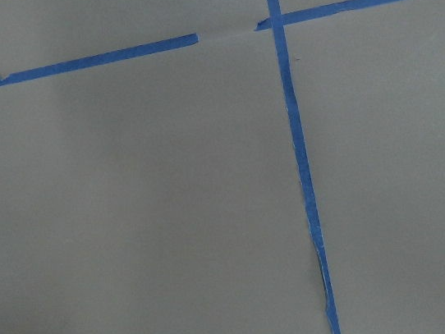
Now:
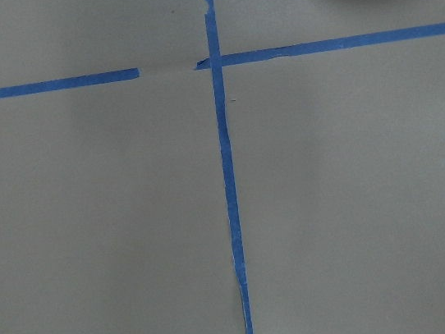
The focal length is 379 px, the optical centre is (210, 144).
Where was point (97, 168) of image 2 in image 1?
[160, 138]
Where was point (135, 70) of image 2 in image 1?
[193, 35]
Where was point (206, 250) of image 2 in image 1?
[279, 215]
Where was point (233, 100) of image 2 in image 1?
[298, 59]
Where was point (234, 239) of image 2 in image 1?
[308, 202]
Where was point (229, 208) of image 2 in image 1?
[300, 170]
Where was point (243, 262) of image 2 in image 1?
[319, 225]
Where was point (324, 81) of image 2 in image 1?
[392, 33]
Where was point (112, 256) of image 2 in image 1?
[181, 227]
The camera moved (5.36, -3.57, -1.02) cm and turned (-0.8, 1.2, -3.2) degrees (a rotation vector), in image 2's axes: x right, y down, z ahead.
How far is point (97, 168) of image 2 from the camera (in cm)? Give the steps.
In image 1: (160, 138)
Lens distortion: small
With the camera's turn undone = (160, 138) rotated by (0.8, -1.2, 3.2) degrees = (152, 130)
Parallax in x = 152 - 97 = 55 px
Pixels from centre = 152 - 210 = -58 px
Depth = (focal length * move right - pixels from centre * move ahead) / parallax = (379 * 5.36 - (-58) * (-1.02)) / 55 = (2031.44 - 59.16) / 55 = 1972.28 / 55 = 35.9 cm
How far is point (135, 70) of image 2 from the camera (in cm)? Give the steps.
In image 1: (193, 35)
Lens distortion: small
With the camera's turn undone = (193, 35) rotated by (0.8, -1.2, 3.2) degrees = (191, 28)
Parallax in x = 191 - 135 = 56 px
Pixels from centre = 191 - 210 = -19 px
Depth = (focal length * move right - pixels from centre * move ahead) / parallax = (379 * 5.36 - (-19) * (-1.02)) / 56 = (2031.44 - 19.38) / 56 = 2012.06 / 56 = 35.9 cm
